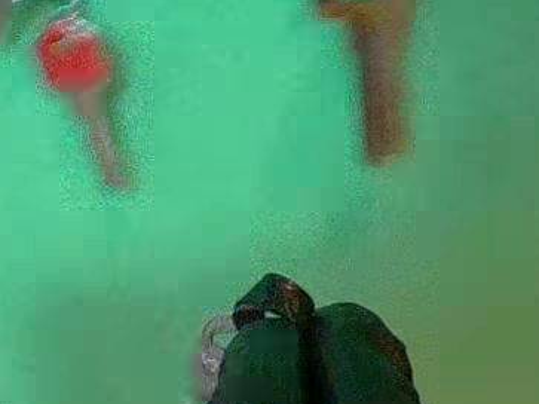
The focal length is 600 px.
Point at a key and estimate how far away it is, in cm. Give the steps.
Location: (69, 48)
Endpoints: (60, 20), (116, 188)
Span in the image = sqrt((116 - 60)**2 + (188 - 20)**2) = 177 px
Physical span ~ 4.2 cm
Depth = focal length * physical span / span in the image = 600 * 4.2 / 177 = 14.2 cm
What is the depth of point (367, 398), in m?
0.070
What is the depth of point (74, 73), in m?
0.141
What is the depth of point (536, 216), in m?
0.112
